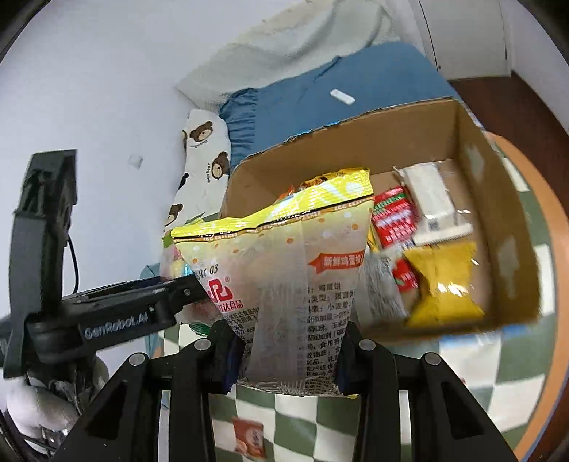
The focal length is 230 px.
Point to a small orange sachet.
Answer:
[248, 437]

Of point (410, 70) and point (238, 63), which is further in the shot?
point (238, 63)

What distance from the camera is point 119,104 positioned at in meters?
0.876

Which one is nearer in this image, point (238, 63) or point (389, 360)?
point (389, 360)

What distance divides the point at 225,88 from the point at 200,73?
0.216 meters

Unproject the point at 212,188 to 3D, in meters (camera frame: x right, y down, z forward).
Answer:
(-0.360, -0.217, 1.093)

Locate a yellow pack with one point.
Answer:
(445, 287)

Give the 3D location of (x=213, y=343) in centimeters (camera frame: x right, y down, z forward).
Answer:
(-2.7, 4.3, 7.6)

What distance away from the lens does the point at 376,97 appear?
2.648ft

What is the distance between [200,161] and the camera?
1155 millimetres

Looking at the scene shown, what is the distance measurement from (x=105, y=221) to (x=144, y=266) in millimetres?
295

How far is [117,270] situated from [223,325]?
3.414 ft

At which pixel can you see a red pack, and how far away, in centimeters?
[395,218], 26.6 centimeters

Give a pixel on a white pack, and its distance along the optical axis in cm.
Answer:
(431, 200), 22.1 cm

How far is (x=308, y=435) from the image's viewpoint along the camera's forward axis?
22.7cm

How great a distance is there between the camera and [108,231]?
80.5 cm

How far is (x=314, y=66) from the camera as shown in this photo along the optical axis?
112.1 centimetres

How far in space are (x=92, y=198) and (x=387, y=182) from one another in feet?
3.670

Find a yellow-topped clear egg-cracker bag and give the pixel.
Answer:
[285,274]

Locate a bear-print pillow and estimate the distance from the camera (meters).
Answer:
(201, 159), 1.156 meters

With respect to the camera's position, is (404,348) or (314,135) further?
(314,135)

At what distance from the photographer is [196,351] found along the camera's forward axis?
0.069 m

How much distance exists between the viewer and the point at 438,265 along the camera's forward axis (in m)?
0.180
